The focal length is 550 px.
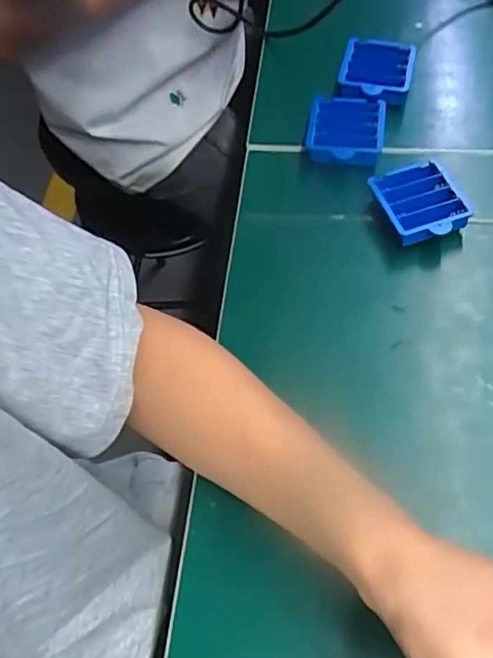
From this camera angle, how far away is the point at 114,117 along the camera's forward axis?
804 millimetres

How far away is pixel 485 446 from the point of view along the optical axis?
0.346m

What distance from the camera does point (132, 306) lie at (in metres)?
0.363

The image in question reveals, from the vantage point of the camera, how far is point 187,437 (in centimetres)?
33.9

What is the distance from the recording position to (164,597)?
0.418 meters

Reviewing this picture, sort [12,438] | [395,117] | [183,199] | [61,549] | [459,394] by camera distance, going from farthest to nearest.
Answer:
[183,199], [395,117], [459,394], [61,549], [12,438]

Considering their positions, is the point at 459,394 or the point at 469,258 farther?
the point at 469,258

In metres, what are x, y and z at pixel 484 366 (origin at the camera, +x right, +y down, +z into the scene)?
(0.174, 0.028, 0.380)

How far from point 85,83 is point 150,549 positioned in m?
0.609

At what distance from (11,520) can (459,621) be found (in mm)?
228

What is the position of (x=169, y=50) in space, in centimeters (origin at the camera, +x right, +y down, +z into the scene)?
(-8.5, -33.4, 76.6)

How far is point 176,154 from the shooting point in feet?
2.743

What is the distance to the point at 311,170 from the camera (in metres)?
0.494

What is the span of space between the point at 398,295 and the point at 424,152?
15.2 cm

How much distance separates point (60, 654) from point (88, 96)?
2.170ft

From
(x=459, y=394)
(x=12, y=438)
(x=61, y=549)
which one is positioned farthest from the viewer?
(x=459, y=394)

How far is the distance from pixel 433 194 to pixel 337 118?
0.122m

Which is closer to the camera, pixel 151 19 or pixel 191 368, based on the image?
pixel 191 368

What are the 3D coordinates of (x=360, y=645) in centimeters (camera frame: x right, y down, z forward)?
(7.1, 19.9, 31.7)

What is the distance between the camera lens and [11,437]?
274 millimetres

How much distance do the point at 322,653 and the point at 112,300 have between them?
9.89 inches

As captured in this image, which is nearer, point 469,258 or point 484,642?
point 484,642

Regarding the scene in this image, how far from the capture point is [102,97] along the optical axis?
796mm
